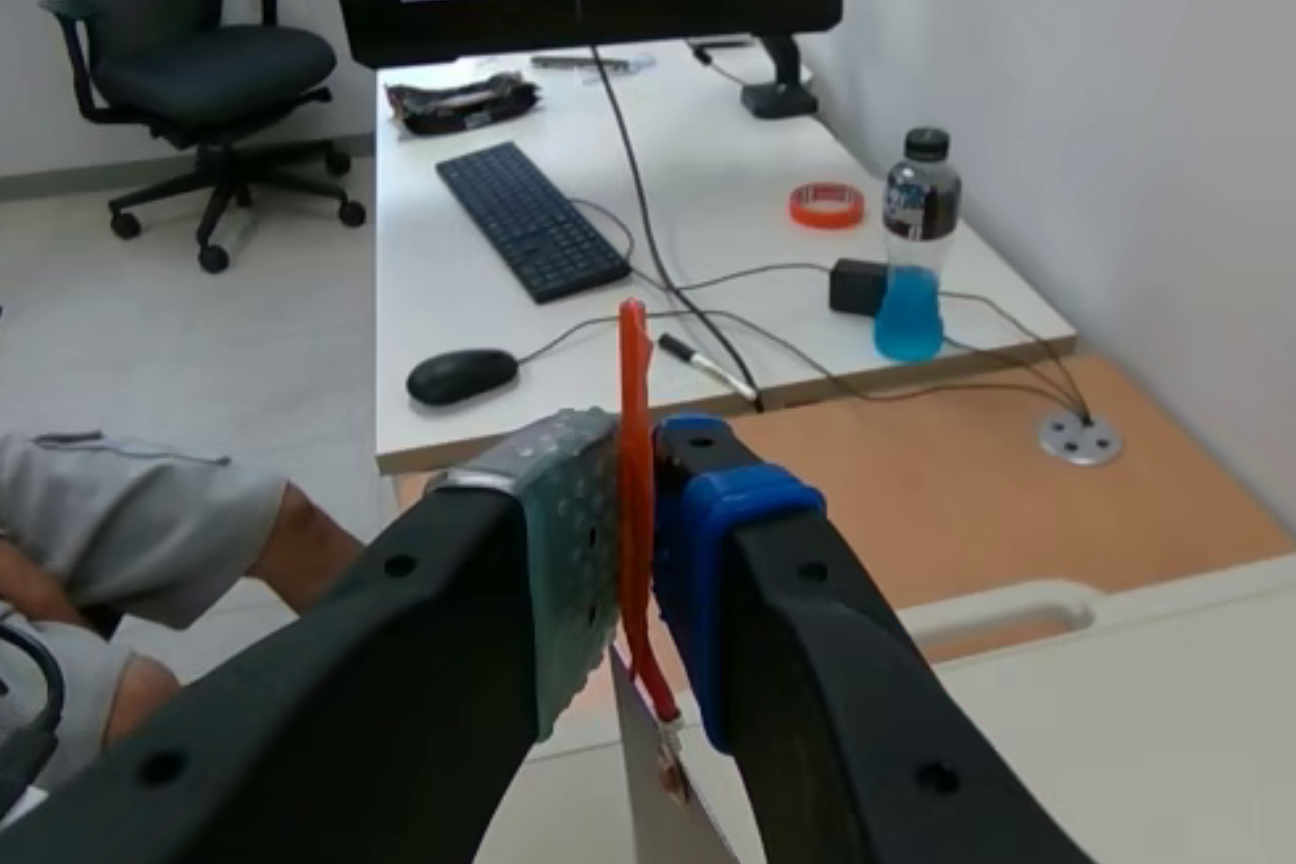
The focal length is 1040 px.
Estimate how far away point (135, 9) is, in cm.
258.9
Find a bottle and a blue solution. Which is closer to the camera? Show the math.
Bottle: at (923, 185), depth ≈ 91.0 cm
Blue solution: at (912, 322), depth ≈ 100.9 cm
Compare the depths: 91.0 < 100.9
Closer: bottle
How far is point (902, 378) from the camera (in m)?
1.008
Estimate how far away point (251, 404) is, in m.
2.167
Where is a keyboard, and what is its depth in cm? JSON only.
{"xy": [554, 251], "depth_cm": 117.0}
